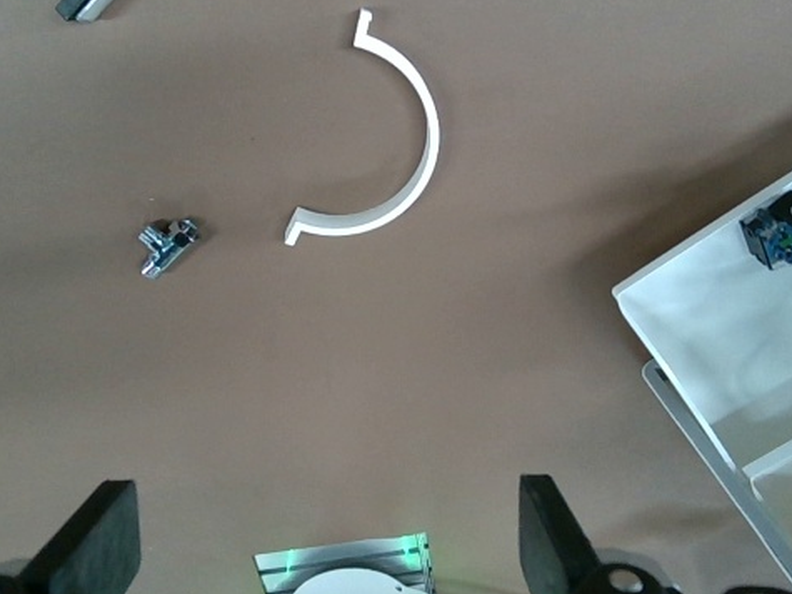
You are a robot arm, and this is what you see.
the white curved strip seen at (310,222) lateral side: Left.
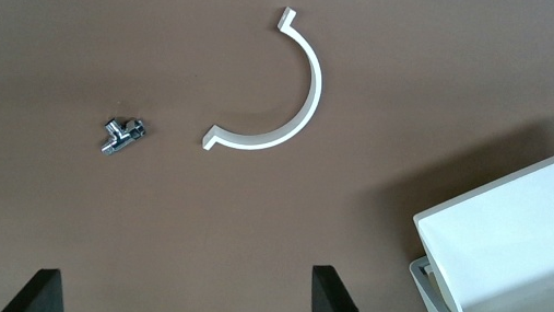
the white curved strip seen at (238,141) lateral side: Right.
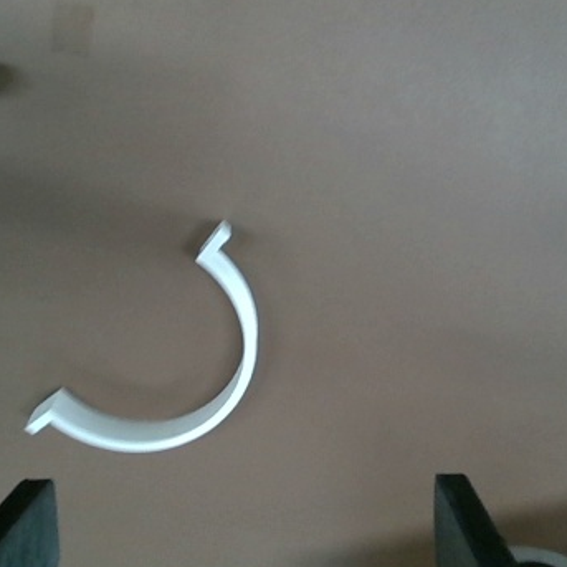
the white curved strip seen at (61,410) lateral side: Left.
